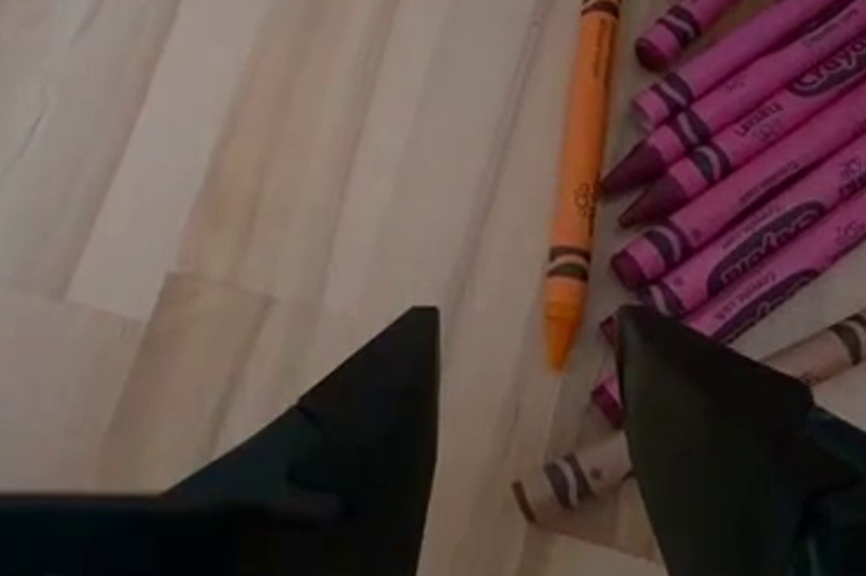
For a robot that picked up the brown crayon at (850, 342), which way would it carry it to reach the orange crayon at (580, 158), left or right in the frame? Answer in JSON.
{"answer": "left"}
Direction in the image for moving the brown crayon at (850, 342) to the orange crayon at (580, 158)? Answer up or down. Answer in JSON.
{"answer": "up"}
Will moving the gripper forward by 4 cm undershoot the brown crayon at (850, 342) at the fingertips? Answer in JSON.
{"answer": false}
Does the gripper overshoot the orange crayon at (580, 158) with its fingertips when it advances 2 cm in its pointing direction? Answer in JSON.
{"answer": false}
